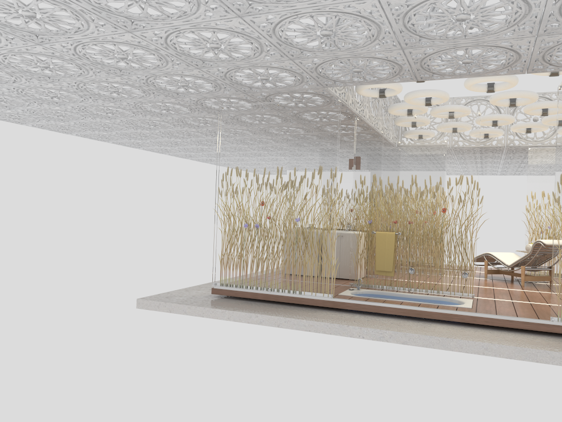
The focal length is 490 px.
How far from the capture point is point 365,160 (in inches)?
294

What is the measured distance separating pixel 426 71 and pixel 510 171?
493 inches

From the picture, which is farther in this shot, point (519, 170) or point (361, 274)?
point (519, 170)

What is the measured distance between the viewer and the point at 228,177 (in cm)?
695

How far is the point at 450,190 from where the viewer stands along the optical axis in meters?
6.97

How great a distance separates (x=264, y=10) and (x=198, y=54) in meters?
1.45

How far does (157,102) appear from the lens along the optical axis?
785 cm

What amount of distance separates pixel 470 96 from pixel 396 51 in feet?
24.6

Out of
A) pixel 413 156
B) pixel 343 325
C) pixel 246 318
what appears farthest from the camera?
pixel 413 156

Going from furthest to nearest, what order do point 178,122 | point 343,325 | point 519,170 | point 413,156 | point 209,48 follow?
1. point 519,170
2. point 178,122
3. point 413,156
4. point 343,325
5. point 209,48

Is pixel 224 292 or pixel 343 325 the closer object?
pixel 343 325

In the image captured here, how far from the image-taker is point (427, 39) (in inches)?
184

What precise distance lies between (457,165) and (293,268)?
278 cm

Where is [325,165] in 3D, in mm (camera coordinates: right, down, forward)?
(580, -602, 6395)

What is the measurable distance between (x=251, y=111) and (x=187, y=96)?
1180 millimetres

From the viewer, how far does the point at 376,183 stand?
7.38 meters

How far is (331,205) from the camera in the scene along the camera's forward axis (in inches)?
250

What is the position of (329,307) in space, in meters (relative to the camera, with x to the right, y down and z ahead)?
(0.65, 1.30, 6.56)

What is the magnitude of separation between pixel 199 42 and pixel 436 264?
176 inches

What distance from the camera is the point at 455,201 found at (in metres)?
6.94

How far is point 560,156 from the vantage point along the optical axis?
5.35 m

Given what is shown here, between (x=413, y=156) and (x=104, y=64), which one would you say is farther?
(x=413, y=156)

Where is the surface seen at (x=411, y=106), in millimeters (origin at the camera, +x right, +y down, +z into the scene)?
(2287, -1817, 8504)
